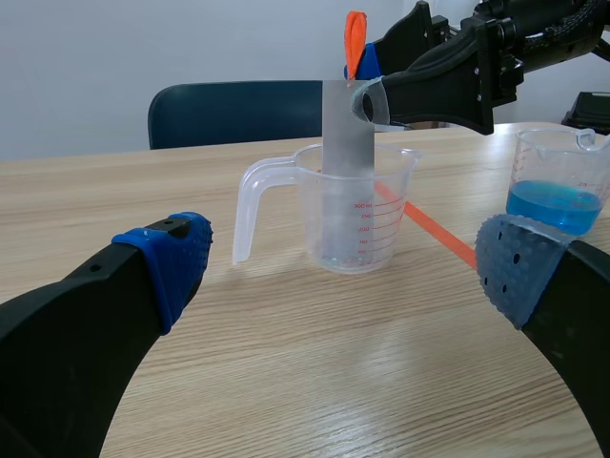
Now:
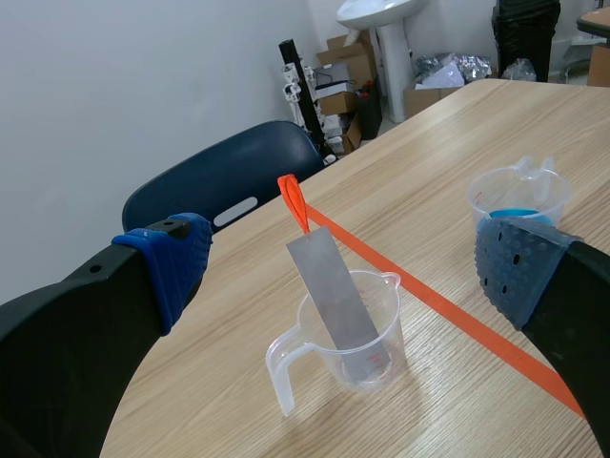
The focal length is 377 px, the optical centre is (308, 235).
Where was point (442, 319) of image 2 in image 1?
[445, 248]
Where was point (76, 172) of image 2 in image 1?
[131, 69]
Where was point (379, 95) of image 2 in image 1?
hidden
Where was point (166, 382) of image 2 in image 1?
[123, 214]
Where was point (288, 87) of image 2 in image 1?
hidden
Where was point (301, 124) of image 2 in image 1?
hidden
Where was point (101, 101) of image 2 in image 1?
[182, 21]
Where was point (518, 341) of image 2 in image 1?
hidden
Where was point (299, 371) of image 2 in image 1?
[268, 242]
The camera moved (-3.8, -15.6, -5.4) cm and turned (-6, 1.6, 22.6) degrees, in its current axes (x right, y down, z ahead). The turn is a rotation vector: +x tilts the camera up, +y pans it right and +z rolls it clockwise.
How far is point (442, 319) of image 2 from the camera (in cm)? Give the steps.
In image 1: (445, 248)
Lens distortion: small
Without the rotation = (445, 248) rotated by (6, -1.6, -22.6) degrees = (421, 158)
Disparity in y = 158 − 319 = -161 px
Pixels from centre = 158 − 235 = -77 px
Depth = (focal length × move down − pixels from centre × move ahead) ÷ disparity = (377 × (-15.6) − (-77) × (-5.4)) ÷ (-161) = (-5881.2 − 415.8) ÷ (-161) = -6297 ÷ (-161) = 39.1 cm
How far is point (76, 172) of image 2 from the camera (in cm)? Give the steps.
In image 1: (131, 69)
Lens distortion: small
Without the rotation = (131, 69) rotated by (6, -1.6, -22.6) degrees = (49, 107)
Disparity in y = 107 − 172 = -65 px
Pixels from centre = 107 − 235 = -128 px
Depth = (focal length × move down − pixels from centre × move ahead) ÷ disparity = (377 × (-15.6) − (-128) × (-5.4)) ÷ (-65) = (-5881.2 − 691.2) ÷ (-65) = -6572.4 ÷ (-65) = 101.1 cm
